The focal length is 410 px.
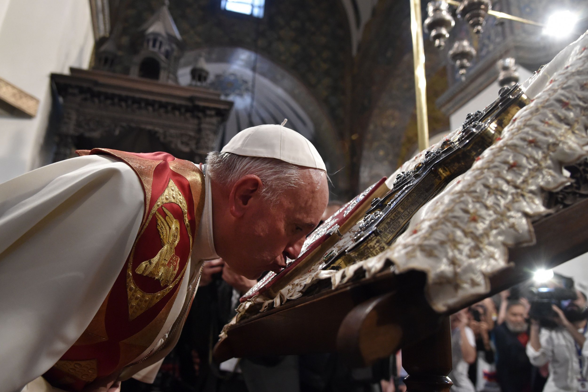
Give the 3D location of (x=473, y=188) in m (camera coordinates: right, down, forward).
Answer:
(0.27, -0.01, 0.63)

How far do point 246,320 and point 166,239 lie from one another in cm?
31

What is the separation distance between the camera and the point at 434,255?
1.85 feet

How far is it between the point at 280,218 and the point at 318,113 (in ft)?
26.7

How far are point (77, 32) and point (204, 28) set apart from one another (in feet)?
15.2

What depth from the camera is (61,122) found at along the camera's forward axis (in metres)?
4.14

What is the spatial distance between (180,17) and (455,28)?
5815 mm

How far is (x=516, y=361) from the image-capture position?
9.71 ft

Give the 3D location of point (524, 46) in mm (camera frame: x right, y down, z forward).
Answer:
(2208, -1434, 3961)

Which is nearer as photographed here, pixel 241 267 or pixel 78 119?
pixel 241 267

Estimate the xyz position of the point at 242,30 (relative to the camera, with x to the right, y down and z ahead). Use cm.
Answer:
(-115, -371, 927)

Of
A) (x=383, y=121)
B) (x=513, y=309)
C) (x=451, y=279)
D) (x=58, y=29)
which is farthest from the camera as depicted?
(x=383, y=121)

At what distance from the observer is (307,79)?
923cm

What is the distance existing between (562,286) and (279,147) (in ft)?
8.21

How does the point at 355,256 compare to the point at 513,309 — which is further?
the point at 513,309

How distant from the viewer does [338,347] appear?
0.56 meters

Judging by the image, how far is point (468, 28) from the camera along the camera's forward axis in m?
5.18

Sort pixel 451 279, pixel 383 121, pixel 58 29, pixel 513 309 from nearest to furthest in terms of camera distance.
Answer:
pixel 451 279 < pixel 513 309 < pixel 58 29 < pixel 383 121

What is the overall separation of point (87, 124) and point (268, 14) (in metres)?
6.49

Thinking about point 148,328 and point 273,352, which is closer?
point 273,352

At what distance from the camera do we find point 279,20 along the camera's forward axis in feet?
31.3

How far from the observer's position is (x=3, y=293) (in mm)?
837

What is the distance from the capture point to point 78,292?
888 mm
